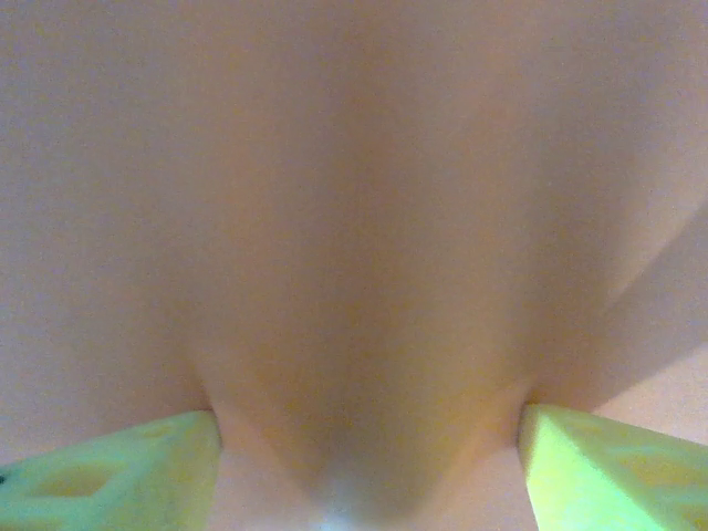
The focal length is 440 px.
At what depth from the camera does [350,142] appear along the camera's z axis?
0.218 ft

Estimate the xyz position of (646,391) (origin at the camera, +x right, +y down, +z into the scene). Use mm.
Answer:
(58, 25, 87)

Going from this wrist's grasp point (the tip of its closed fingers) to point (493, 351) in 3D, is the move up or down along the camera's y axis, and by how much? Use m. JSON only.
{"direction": "up", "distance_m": 0.019}

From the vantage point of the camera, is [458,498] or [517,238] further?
[458,498]

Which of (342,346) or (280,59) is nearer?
(280,59)

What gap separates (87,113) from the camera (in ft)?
0.212

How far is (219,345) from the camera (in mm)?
83

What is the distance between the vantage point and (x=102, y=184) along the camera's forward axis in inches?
2.73

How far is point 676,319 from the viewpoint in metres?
0.080

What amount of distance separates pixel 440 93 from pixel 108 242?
0.060m

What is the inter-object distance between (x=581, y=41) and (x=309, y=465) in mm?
94

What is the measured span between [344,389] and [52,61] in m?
0.073

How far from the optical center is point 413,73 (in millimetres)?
62

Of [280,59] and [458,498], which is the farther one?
[458,498]

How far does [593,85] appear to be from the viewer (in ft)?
0.206

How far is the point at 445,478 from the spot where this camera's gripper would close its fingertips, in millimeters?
23

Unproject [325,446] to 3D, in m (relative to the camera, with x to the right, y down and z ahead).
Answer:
(-0.007, 0.039, 0.094)

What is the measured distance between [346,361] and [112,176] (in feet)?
0.170

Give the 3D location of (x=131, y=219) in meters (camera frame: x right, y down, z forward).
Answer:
(-0.038, -0.008, 0.072)

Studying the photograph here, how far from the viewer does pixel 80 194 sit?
0.070m

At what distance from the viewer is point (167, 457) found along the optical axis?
0.237ft

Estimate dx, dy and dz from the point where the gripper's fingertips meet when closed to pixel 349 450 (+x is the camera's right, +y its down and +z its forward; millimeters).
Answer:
(-4, 5, 1)

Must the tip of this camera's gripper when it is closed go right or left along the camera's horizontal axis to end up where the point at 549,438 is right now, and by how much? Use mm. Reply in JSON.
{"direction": "right", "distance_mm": 34}

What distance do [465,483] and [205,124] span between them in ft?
0.302
